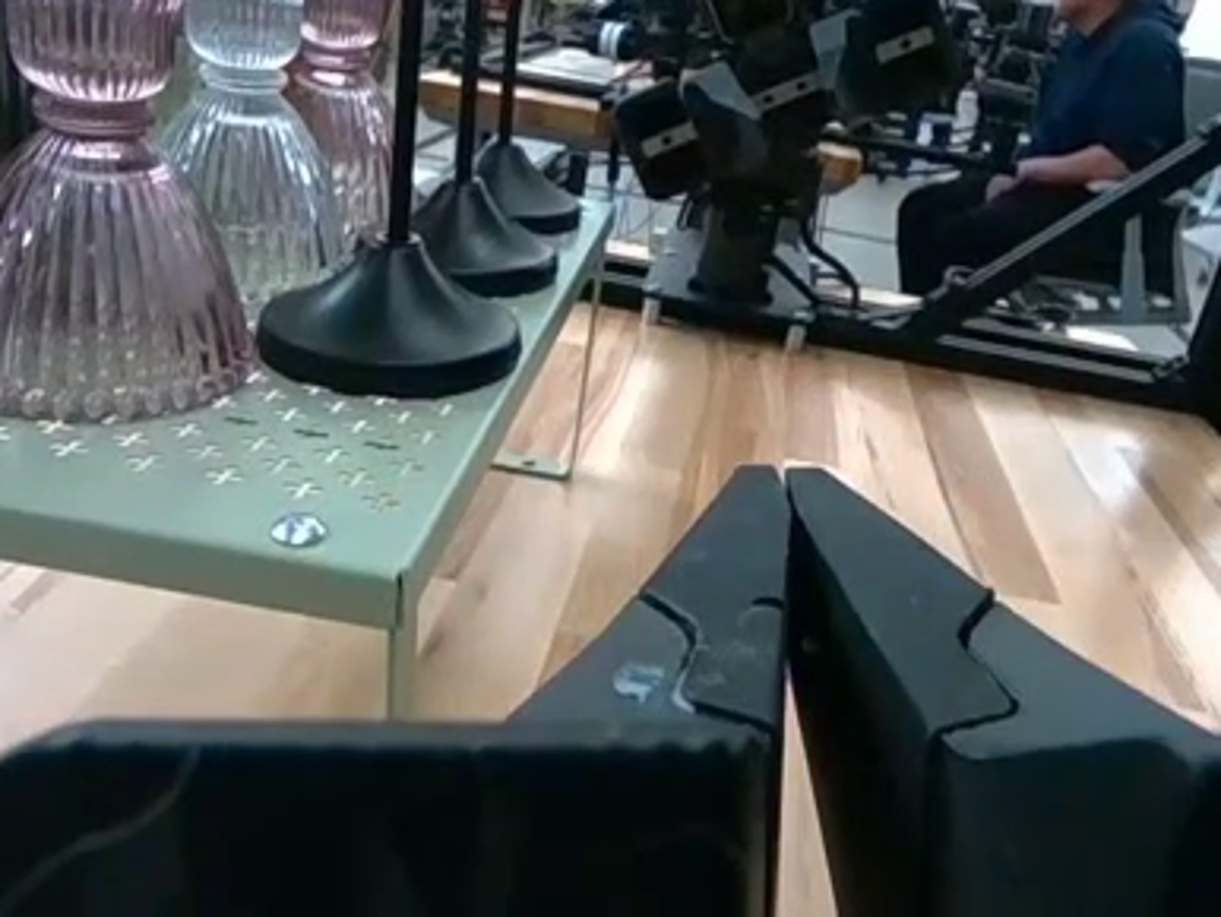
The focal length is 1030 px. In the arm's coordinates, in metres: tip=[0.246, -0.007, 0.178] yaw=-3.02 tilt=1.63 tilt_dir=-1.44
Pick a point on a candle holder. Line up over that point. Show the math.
Candle holder: pixel (90, 333)
Spot straight below the gripper: below the image
Gap right in the image ≈ -0.136 m
Gap up in the image ≈ 0.110 m
Image right, in the arm's axes = (cos(yaw), sin(yaw)) = (cos(-3.02), sin(-3.02)) = (-0.993, -0.121)
Image up, in the arm's axes = (-sin(yaw), cos(yaw)) = (0.121, -0.993)
Move = gap right * image right + gap up * image up = -0.136 * (-0.993, -0.121) + 0.110 * (0.121, -0.993) = (0.148, -0.093) m
New position = tip + move = (0.246, -0.007) + (0.148, -0.093) = (0.394, -0.100) m
Length of the move = sqrt(0.148^2 + (-0.093)^2) = 0.175 m
Already lined up (within 0.02 m)? 0.175 >= 0.02, so no
